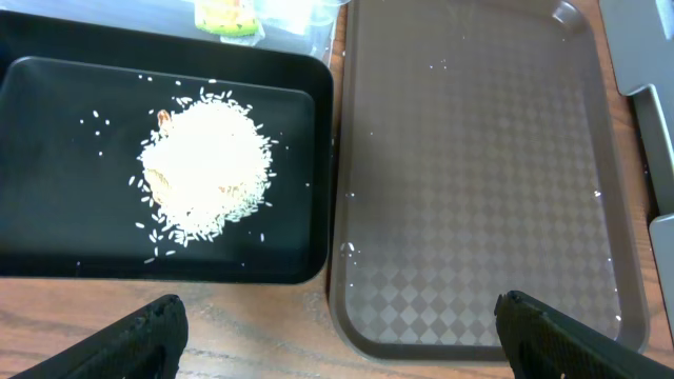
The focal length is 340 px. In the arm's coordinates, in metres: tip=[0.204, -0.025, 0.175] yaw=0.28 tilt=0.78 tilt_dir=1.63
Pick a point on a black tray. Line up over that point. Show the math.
Black tray: at (74, 64)
Spot straight below the gripper: (286, 301)
Gap right in the image ~ -0.188 m
Gap up in the image ~ 0.187 m
Image right, in the arm's axes = (cos(yaw), sin(yaw)) = (cos(0.28), sin(0.28)) = (0.961, 0.276)
Image up, in the arm's axes = (-sin(yaw), cos(yaw)) = (-0.276, 0.961)
Move = gap right * image right + gap up * image up = -0.188 * (0.961, 0.276) + 0.187 * (-0.276, 0.961) = (-0.232, 0.128) m
Target = tip + move = (0.204, -0.025) + (-0.232, 0.128) = (-0.028, 0.103) m
Length of the move = sqrt((-0.232)**2 + 0.128**2) = 0.265 m
Lined up before moving (within 0.02 m)? 0.265 >= 0.02, so no
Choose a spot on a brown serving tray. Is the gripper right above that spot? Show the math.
Brown serving tray: at (480, 210)
Spot straight below the gripper: (286, 301)
Gap right in the image ~ 0.178 m
Gap up in the image ~ 0.083 m
Image right, in the arm's axes = (cos(yaw), sin(yaw)) = (cos(0.28), sin(0.28)) = (0.961, 0.276)
Image up, in the arm's axes = (-sin(yaw), cos(yaw)) = (-0.276, 0.961)
Move = gap right * image right + gap up * image up = 0.178 * (0.961, 0.276) + 0.083 * (-0.276, 0.961) = (0.148, 0.129) m
Target = tip + move = (0.204, -0.025) + (0.148, 0.129) = (0.352, 0.104) m
Length of the move = sqrt(0.148**2 + 0.129**2) = 0.196 m
Lined up (within 0.02 m)? 0.196 >= 0.02, so no
